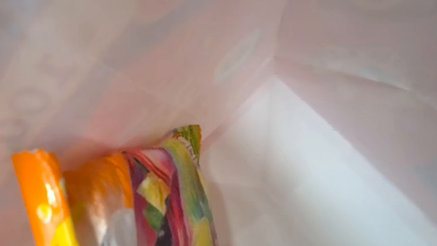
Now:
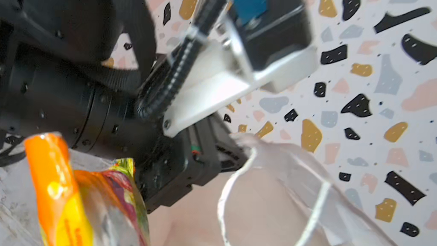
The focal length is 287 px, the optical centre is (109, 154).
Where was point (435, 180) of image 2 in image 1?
out of view
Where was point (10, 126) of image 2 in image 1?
moved
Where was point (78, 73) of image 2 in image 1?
moved
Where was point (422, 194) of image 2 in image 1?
out of view
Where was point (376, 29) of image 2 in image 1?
out of view
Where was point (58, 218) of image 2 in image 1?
moved
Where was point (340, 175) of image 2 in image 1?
out of view
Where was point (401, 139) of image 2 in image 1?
out of view
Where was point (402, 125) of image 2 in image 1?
out of view
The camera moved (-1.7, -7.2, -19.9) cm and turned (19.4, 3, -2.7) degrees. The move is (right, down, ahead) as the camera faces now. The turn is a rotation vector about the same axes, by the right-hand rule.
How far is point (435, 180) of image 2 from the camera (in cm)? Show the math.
In image 1: out of view, so can't triangulate
Depth ~ 43.2 cm
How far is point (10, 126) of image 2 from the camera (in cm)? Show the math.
In image 1: it moved, so can't triangulate
Depth ~ 16.7 cm
